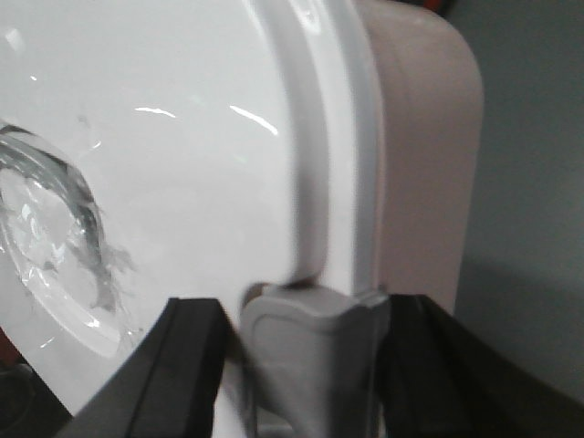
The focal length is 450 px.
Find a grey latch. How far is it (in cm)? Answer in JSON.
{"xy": [311, 338], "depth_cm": 9.2}
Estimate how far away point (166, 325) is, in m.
0.095
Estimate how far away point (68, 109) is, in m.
0.128
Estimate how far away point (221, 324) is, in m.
0.102
